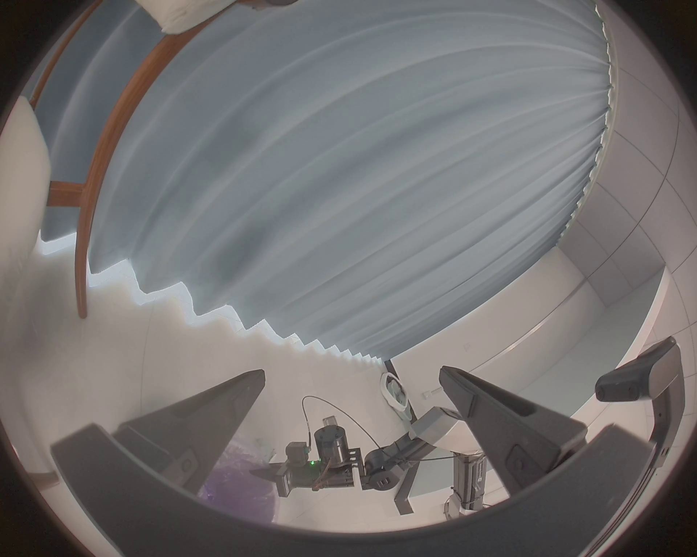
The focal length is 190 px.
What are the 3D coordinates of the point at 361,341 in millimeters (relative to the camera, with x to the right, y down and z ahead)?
(85, 425, 1263)

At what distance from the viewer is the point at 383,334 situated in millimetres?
1301

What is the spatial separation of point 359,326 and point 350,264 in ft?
1.836

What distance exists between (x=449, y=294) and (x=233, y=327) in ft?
3.917

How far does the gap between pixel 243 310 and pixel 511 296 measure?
238.1cm

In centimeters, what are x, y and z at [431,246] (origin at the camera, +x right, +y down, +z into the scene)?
(31.8, -12.8, 68.7)

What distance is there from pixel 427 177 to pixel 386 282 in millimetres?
432

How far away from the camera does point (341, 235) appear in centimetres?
56.4

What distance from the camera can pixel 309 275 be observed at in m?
0.597

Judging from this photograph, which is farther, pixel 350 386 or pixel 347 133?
pixel 350 386

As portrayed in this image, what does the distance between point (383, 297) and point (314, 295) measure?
1.088 ft

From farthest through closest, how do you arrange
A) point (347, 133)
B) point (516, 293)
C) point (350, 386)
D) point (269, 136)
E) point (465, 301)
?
point (516, 293) > point (465, 301) > point (350, 386) > point (347, 133) > point (269, 136)

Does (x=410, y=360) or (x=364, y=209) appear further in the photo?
(x=410, y=360)

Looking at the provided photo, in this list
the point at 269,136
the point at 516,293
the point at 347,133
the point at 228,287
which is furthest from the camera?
the point at 516,293

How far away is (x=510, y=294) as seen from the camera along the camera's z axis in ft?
5.442

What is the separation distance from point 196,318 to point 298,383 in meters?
0.525

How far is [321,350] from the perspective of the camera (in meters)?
1.143

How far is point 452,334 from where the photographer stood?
72.89 inches

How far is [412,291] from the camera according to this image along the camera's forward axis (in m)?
0.922

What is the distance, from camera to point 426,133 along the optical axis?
354 mm

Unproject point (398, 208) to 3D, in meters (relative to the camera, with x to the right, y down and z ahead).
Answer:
(0.147, -0.213, 0.536)

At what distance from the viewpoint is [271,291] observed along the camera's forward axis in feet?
2.029
